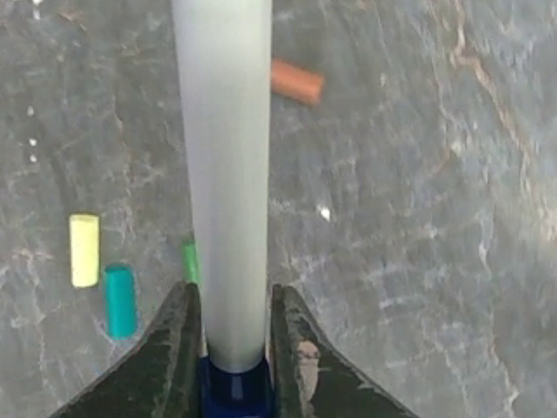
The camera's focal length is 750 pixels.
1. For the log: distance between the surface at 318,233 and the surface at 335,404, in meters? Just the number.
0.227
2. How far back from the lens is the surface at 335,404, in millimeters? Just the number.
88
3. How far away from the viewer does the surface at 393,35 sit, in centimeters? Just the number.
29.4
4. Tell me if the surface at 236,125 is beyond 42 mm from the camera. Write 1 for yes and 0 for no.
1
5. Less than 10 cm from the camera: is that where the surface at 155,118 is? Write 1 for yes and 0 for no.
0
